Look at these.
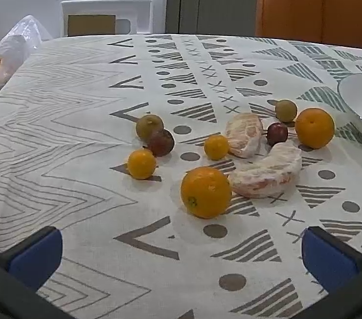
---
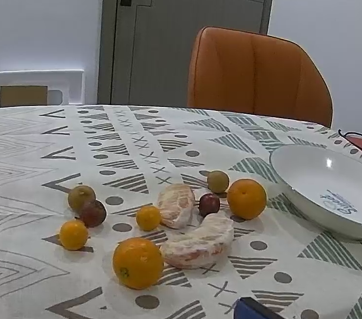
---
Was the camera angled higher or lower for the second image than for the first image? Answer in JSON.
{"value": "higher"}

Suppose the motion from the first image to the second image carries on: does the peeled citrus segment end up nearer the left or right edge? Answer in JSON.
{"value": "left"}

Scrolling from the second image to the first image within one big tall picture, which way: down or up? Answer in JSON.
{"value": "down"}

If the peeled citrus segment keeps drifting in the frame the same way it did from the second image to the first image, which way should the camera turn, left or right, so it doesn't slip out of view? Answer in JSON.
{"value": "right"}

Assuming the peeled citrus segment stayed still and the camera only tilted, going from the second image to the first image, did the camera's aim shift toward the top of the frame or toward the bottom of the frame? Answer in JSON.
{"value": "toward the bottom of the frame"}

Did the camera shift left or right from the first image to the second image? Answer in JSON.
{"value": "right"}

